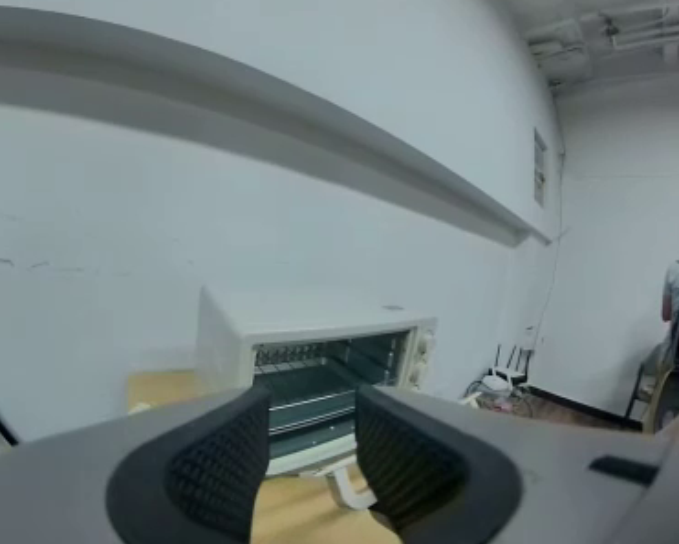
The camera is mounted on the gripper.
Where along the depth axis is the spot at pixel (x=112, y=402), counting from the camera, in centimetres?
I'd say 55.1 centimetres.
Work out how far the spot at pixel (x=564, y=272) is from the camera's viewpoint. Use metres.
Estimated at 2.289 metres.
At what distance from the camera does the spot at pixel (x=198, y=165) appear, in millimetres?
About 612 millimetres from the camera.
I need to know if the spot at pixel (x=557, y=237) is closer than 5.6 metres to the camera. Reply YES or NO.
YES
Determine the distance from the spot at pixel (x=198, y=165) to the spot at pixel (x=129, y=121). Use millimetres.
~202 millimetres
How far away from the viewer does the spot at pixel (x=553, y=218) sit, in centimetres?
Around 223.0 centimetres.
